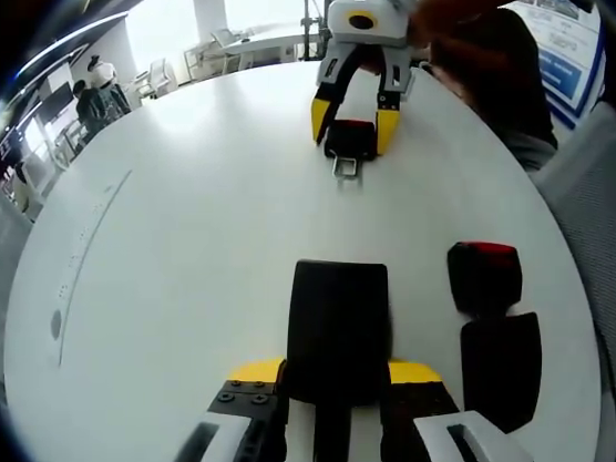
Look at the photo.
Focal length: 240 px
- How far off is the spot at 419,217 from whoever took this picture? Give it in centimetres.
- It's about 16.9 cm away.
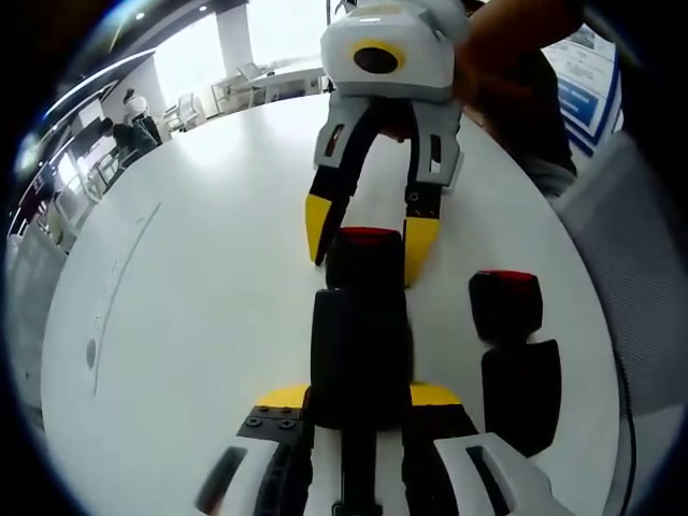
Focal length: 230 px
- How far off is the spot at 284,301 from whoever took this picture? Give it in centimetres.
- It's about 15.2 cm away.
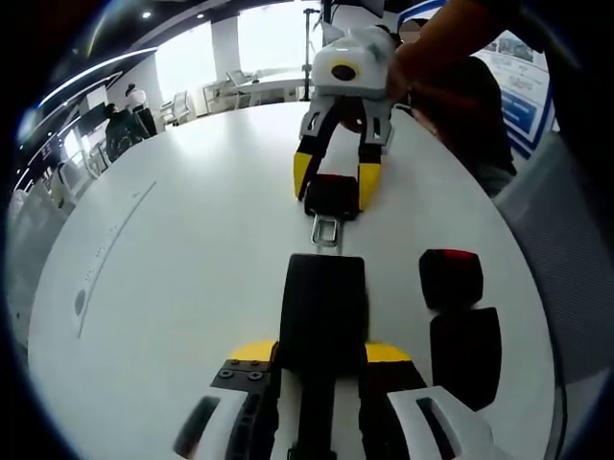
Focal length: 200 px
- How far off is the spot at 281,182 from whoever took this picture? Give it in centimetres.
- It's about 23.2 cm away.
